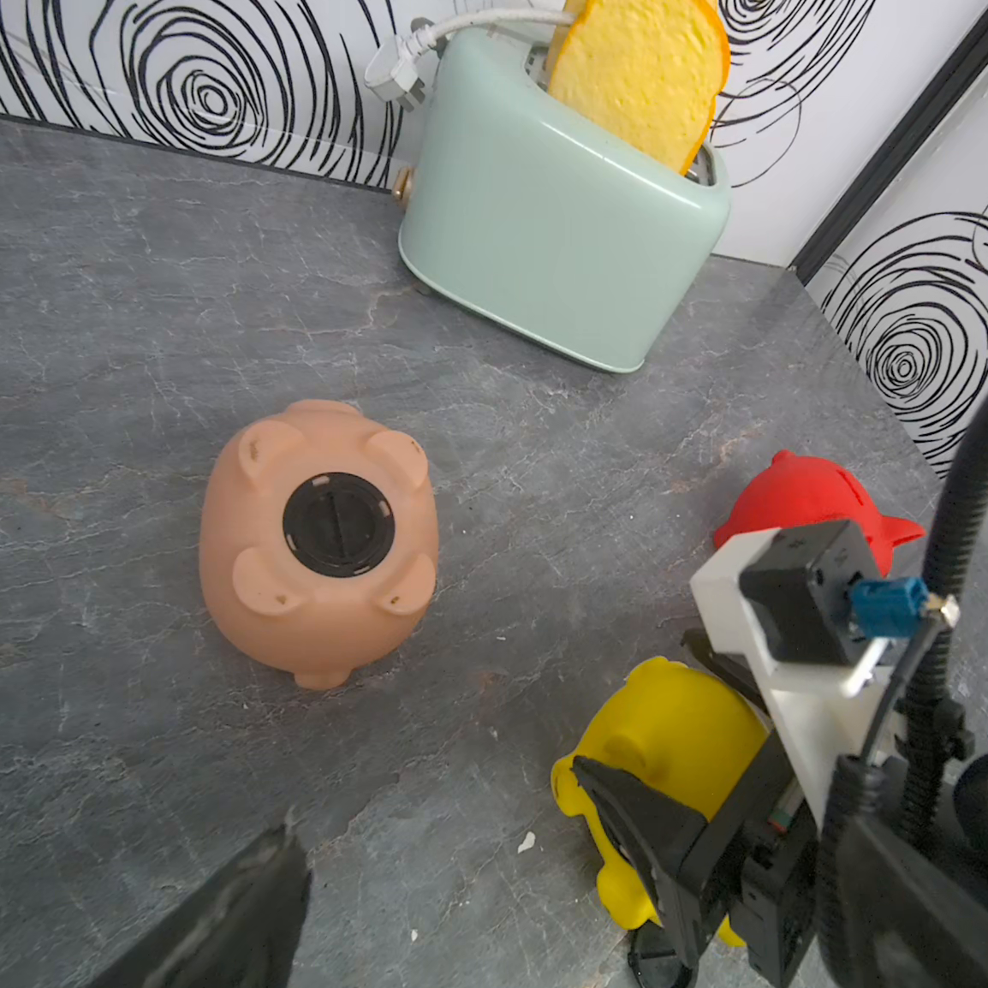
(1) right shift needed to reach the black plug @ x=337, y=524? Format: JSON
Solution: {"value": false}
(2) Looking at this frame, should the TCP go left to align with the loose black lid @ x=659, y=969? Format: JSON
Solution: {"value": false}
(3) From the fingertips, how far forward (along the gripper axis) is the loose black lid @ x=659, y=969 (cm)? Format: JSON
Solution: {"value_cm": 10.1}
